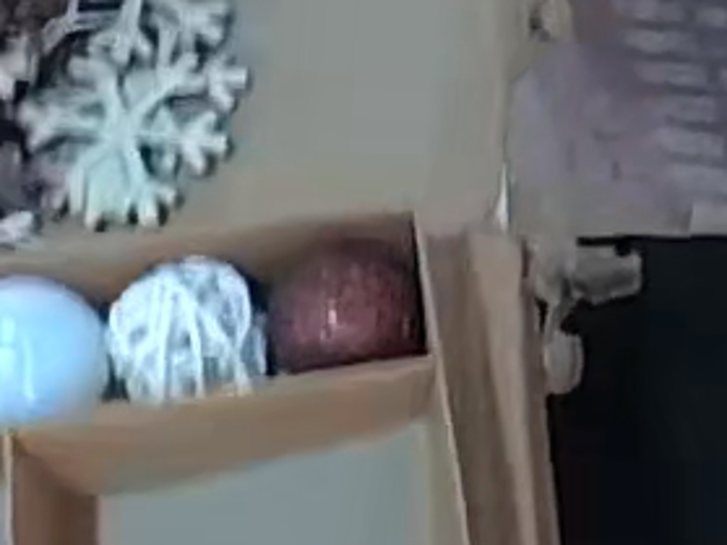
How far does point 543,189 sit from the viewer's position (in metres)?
1.198

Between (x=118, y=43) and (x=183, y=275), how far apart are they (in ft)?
0.293

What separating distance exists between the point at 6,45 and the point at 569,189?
83.2cm

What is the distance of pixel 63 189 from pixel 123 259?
0.049 metres

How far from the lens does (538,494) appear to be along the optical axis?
1.333 feet

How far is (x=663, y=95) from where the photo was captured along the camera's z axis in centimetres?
123.0

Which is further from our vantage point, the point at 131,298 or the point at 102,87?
the point at 102,87

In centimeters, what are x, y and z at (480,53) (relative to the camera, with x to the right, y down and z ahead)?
(3.4, -6.4, 43.7)

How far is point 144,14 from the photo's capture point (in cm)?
43.5

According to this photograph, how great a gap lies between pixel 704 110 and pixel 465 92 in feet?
2.722

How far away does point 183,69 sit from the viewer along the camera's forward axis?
1.401 feet

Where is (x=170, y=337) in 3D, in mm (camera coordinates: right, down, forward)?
(-46, 16, 364)

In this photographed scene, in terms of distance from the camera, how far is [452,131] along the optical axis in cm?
42.9

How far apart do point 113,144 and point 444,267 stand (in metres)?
0.097

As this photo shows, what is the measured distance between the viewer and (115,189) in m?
0.416

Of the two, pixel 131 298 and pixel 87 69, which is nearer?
pixel 131 298

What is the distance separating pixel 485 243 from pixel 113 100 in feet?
0.365

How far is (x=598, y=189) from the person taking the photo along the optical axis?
3.954 ft

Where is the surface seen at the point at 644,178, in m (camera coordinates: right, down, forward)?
(0.230, -0.077, 1.205)

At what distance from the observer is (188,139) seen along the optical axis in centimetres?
41.9

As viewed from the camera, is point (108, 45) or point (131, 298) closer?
point (131, 298)
